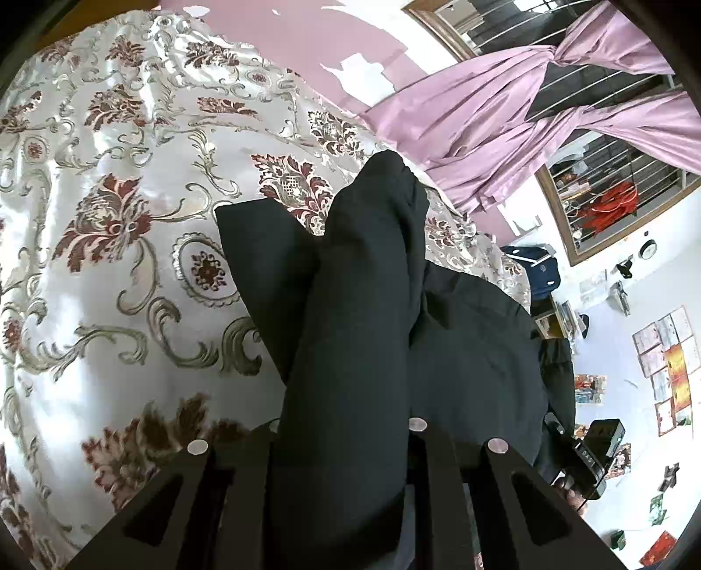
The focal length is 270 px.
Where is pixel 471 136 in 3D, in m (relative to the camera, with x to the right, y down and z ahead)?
(0.464, -0.625, 0.773)

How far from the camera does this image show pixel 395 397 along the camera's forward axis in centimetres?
8.9

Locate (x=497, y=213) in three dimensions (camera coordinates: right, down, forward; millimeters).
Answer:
(741, -448, 1113)

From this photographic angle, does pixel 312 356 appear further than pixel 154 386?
No

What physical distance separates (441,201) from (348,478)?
3.458ft

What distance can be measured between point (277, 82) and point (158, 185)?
1.726 ft

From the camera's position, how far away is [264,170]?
0.312 meters

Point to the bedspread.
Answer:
(110, 219)

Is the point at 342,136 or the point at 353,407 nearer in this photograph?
the point at 353,407

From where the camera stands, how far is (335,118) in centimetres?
58.8

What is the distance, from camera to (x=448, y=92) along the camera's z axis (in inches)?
26.17

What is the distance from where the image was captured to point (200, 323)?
0.192 m

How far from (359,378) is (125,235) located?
0.250 meters

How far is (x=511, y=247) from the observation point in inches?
49.48

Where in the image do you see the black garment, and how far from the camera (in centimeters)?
(364, 281), 10.1 centimeters

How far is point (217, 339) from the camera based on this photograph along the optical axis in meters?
0.196

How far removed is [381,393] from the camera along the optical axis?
3.41 inches

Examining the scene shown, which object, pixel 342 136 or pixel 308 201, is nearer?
pixel 308 201

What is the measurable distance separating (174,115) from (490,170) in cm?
106.4
